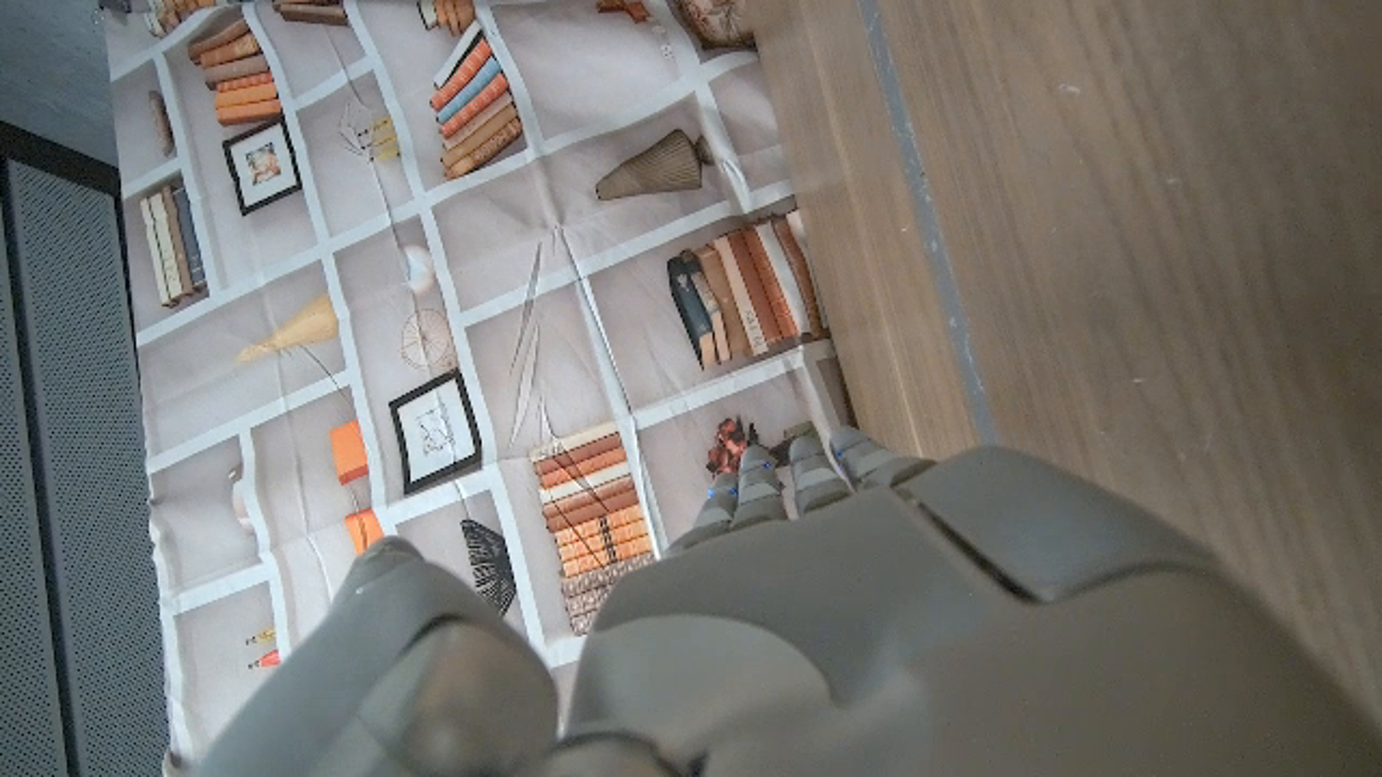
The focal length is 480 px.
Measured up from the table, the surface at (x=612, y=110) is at 17.2 cm.
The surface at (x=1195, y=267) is 0.0 cm above the table.
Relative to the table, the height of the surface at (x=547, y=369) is 30.2 cm.
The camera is 12.1 cm above the table.
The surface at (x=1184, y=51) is 0.0 cm above the table.
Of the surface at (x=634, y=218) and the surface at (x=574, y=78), the surface at (x=634, y=218) is lower.
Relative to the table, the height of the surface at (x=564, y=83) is 22.2 cm.
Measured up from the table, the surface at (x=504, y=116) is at 30.1 cm.
